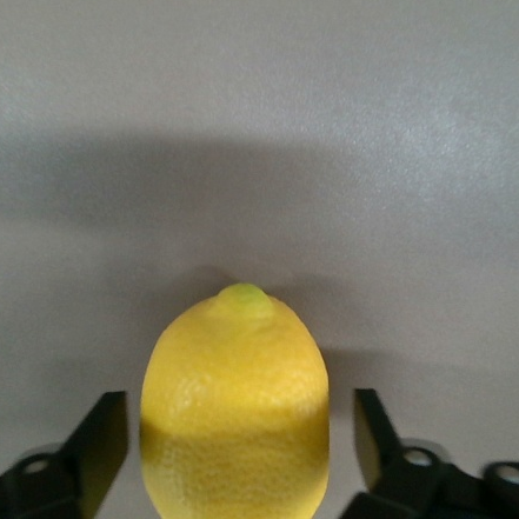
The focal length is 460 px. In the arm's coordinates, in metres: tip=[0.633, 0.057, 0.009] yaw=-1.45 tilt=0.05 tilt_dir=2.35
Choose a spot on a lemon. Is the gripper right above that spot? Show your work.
Lemon: pixel (234, 430)
Where the gripper would land: (240, 404)
Error right in the image ≈ 0.003 m
Error up in the image ≈ 0.016 m (as if seen from straight overhead; perspective puts the point's pixel below the landing spot)
Image right, in the arm's axes = (cos(yaw), sin(yaw)) = (cos(-1.45), sin(-1.45)) = (0.121, -0.993)
Image up, in the arm's axes = (-sin(yaw), cos(yaw)) = (0.993, 0.121)
Move = error right × image right + error up × image up = 0.003 × (0.121, -0.993) + 0.016 × (0.993, 0.121) = (0.016, -0.001) m
Goal = tip + move = (0.633, 0.057) + (0.016, -0.001) = (0.649, 0.056) m
Distance to move = √(0.016² + (-0.001)²) = 0.016 m
Lined up (within 0.02 m)? 0.016 < 0.02, so yes
